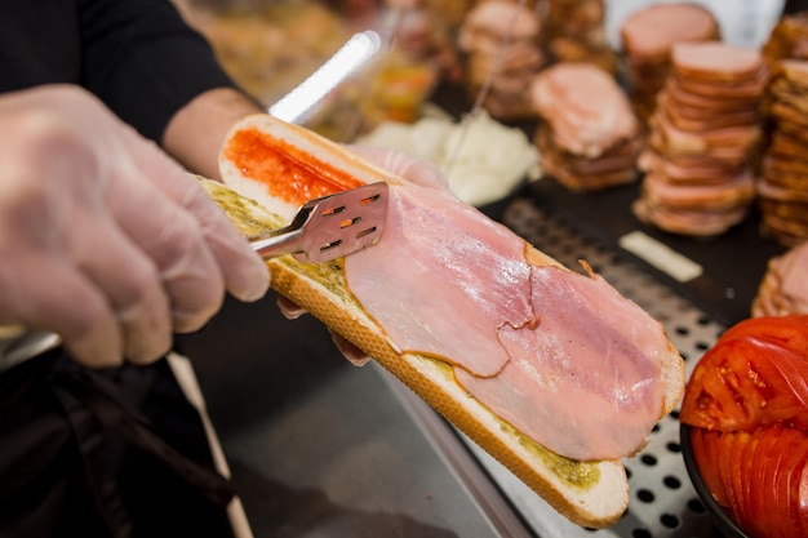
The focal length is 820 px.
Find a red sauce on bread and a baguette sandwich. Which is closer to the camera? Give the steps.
Red sauce on bread: at (284, 168), depth ~ 47.2 cm
Baguette sandwich: at (471, 320), depth ~ 42.8 cm
Comparison: 42.8 < 47.2
Closer: baguette sandwich
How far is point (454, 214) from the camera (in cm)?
45.4
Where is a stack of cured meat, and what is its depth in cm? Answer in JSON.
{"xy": [704, 139], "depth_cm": 65.2}
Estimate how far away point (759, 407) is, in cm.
39.9
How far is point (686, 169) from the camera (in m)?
0.669
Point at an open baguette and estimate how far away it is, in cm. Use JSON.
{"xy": [422, 370], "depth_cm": 42.5}
